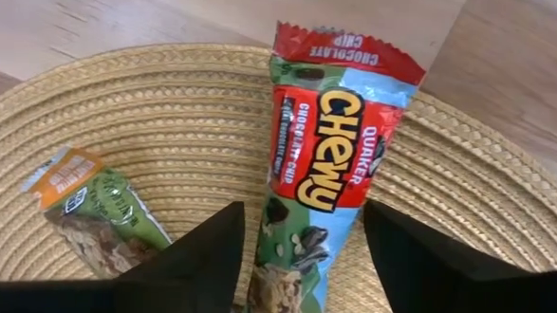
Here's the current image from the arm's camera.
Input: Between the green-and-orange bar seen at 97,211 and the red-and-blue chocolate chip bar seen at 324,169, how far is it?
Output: 81 millimetres
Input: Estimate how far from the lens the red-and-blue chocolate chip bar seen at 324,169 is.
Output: 84 millimetres
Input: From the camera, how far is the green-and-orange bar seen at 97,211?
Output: 106 millimetres
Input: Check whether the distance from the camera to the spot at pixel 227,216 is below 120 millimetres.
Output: yes
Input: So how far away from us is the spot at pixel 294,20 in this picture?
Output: 95 millimetres
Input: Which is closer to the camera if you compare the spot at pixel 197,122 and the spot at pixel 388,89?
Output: the spot at pixel 388,89
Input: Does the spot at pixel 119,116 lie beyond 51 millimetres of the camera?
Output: yes
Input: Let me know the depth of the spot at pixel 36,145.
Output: 122 millimetres
